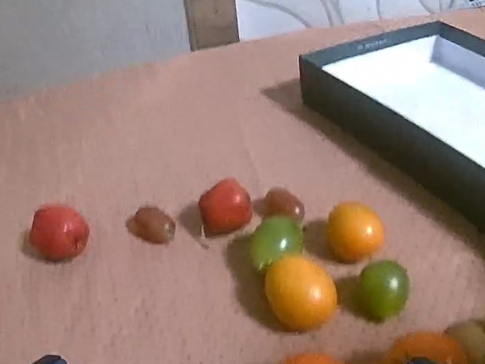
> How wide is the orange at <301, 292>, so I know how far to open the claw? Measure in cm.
~3.1 cm.
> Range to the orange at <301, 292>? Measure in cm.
~23.9 cm.
